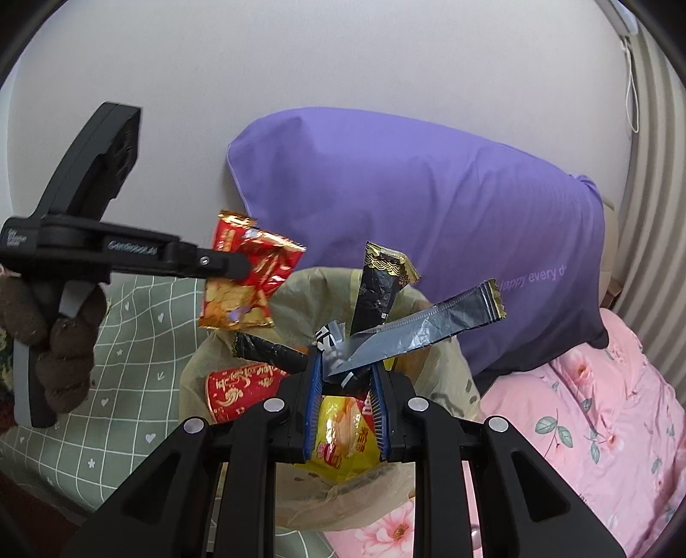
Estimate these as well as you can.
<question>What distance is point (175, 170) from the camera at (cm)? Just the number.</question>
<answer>34.0</answer>
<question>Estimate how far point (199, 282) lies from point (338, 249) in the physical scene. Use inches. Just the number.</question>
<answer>8.9</answer>
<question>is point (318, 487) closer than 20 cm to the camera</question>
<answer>yes</answer>
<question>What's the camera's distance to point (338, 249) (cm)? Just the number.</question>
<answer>33.5</answer>
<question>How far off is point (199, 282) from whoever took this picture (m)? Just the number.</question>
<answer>0.374</answer>
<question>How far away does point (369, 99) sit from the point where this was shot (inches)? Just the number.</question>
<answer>14.4</answer>
